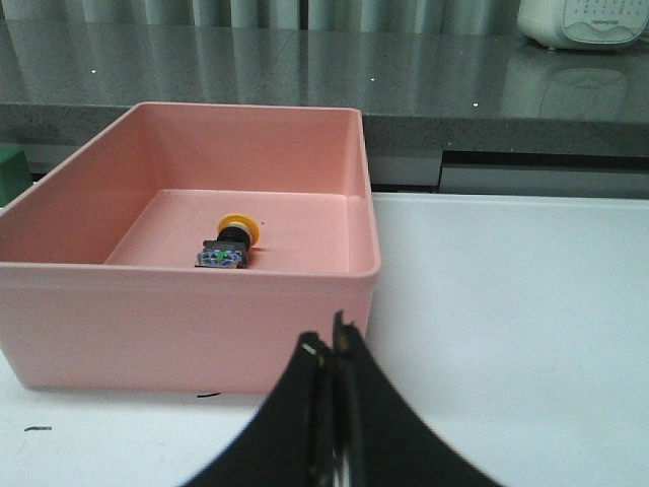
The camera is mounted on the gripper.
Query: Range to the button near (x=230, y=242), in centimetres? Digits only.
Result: 41.8
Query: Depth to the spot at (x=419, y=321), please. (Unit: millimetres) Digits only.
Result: 389
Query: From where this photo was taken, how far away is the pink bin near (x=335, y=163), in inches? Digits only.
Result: 22.0
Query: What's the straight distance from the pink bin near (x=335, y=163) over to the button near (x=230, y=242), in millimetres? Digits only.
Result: 188
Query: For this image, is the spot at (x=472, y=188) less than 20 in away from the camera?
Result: no
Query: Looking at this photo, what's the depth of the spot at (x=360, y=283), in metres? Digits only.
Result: 0.266
